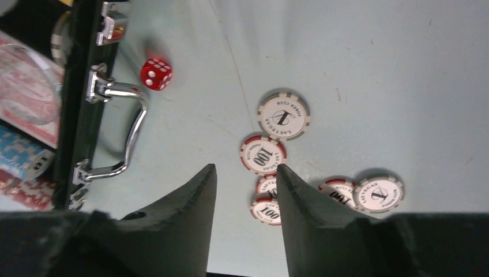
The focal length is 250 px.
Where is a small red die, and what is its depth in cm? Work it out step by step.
Position in the image: (157, 72)
Edge pixels: (147, 87), (164, 61)
Span in pixels = sqrt((164 - 147)^2 + (87 - 61)^2) = 31 px
Real span: about 2.3 cm
Distance = focal length * real span / span in pixels = 250 * 2.3 / 31 = 18.5 cm
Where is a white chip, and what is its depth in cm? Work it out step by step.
Position in the image: (284, 115)
Edge pixels: (266, 98), (302, 134)
Span in pixels = sqrt((302 - 266)^2 + (134 - 98)^2) = 51 px
Real span: about 3.9 cm
Distance = focal length * real span / span in pixels = 250 * 3.9 / 51 = 19.1 cm
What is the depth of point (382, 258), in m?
0.04
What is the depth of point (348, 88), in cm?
16.9
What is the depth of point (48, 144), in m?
0.23
